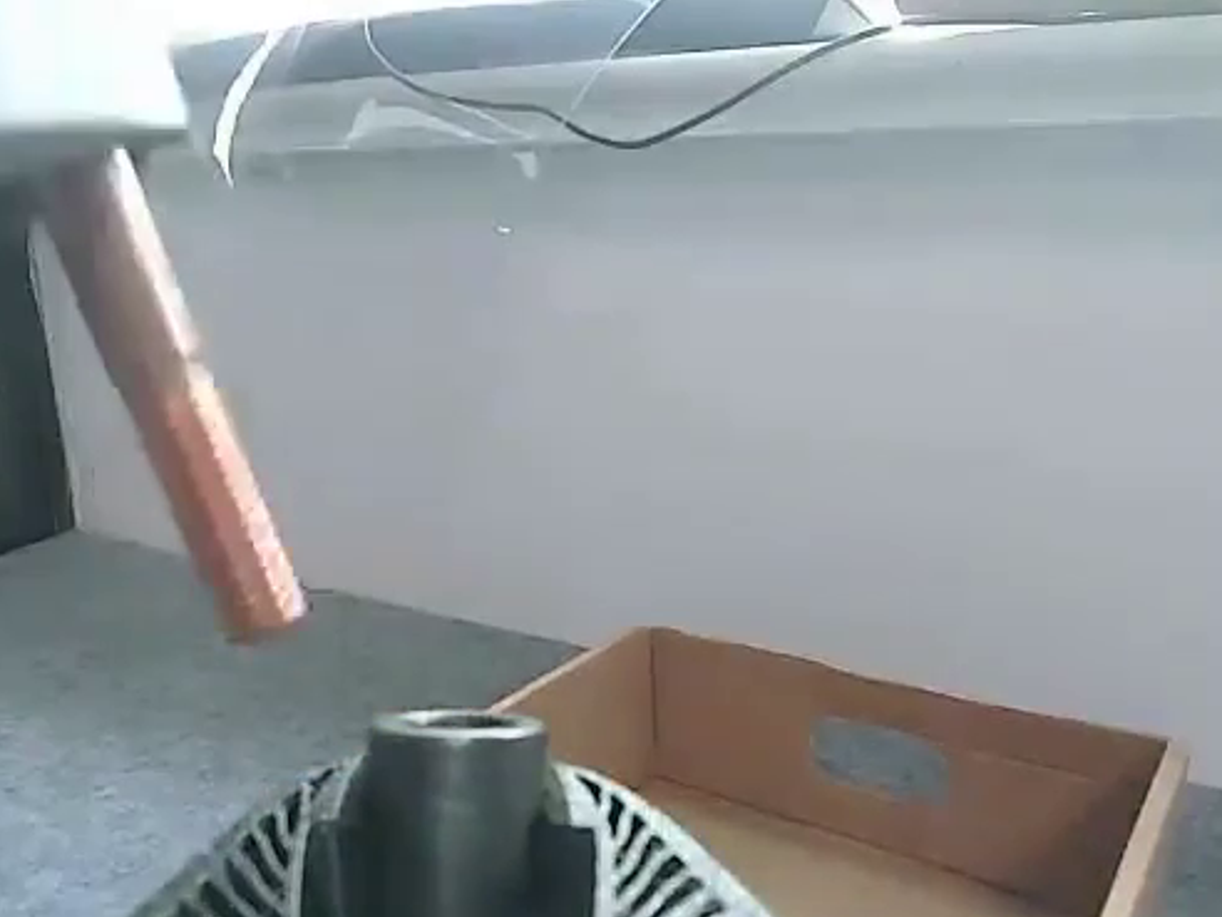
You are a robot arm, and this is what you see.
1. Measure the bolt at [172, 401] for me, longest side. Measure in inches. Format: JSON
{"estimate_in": 2.0}
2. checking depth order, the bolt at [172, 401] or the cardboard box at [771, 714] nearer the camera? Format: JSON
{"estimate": "bolt"}
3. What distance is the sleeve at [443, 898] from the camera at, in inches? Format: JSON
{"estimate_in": 4.3}
